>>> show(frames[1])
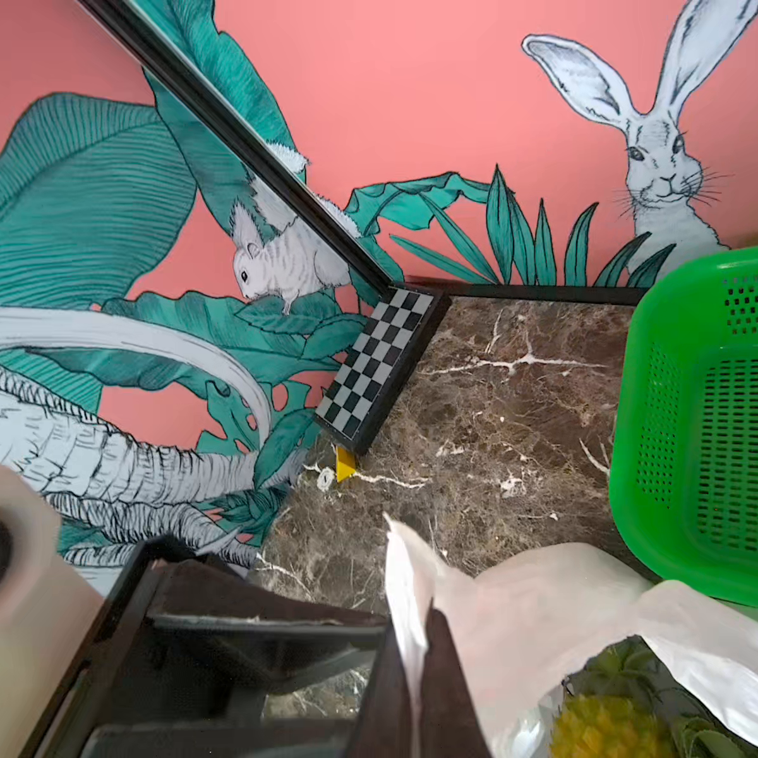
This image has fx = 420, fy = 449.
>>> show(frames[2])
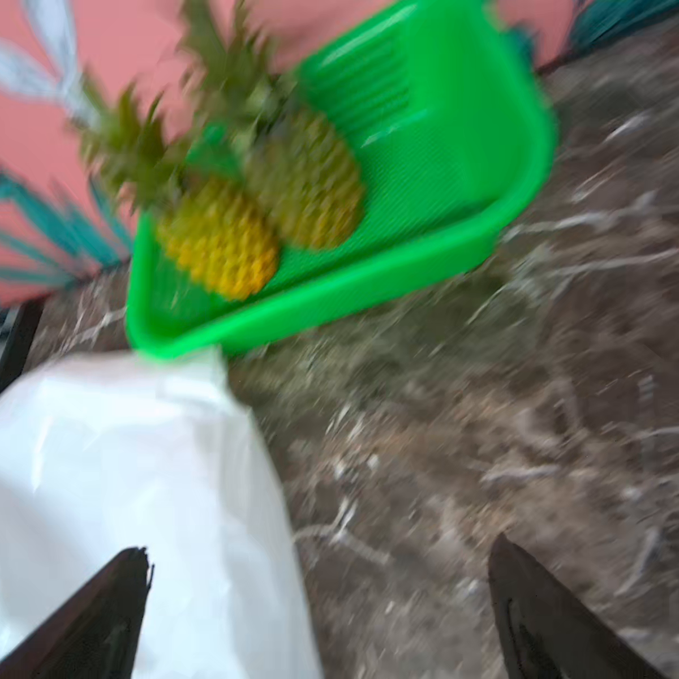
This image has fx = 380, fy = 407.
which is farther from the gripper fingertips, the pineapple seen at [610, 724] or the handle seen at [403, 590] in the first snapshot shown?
pineapple
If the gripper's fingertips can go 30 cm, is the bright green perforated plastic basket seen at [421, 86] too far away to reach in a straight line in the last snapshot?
yes
